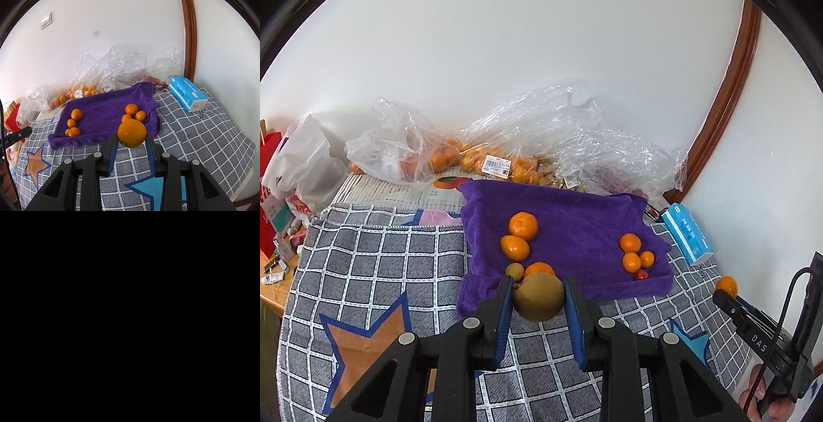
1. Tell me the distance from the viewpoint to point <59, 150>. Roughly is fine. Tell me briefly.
Depth: 24cm.
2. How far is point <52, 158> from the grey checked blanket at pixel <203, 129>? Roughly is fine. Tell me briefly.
Somewhere around 48cm.
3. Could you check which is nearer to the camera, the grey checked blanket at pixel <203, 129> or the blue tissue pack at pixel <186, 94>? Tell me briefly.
the grey checked blanket
